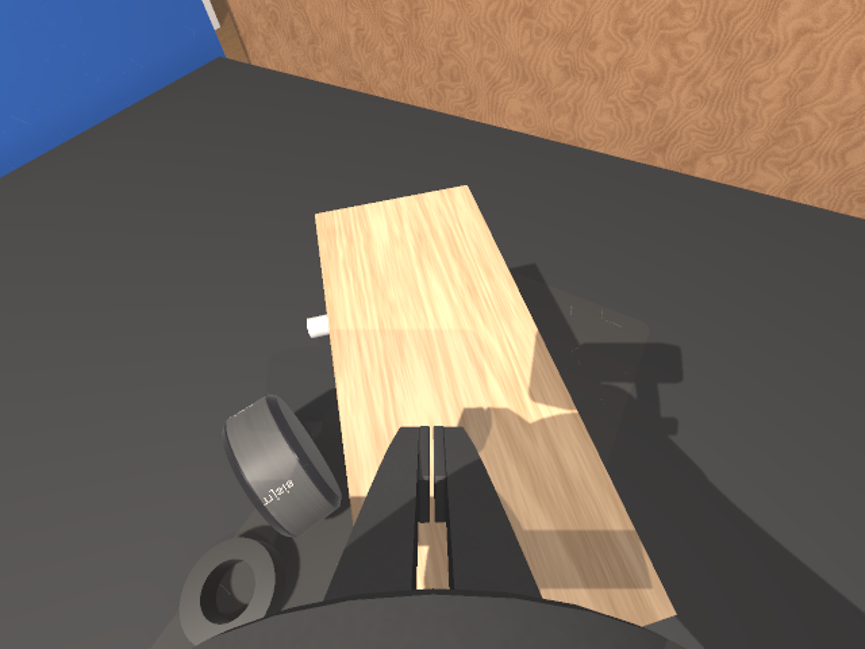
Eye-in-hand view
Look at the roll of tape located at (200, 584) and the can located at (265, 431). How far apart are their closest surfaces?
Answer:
0.7 inches
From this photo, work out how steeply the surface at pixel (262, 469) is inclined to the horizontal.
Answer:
20 deg
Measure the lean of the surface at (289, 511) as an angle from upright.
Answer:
32 deg
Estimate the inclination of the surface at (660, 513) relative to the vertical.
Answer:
90 deg
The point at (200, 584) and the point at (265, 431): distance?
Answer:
4.3 inches
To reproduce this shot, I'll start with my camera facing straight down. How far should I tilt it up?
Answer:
34 deg
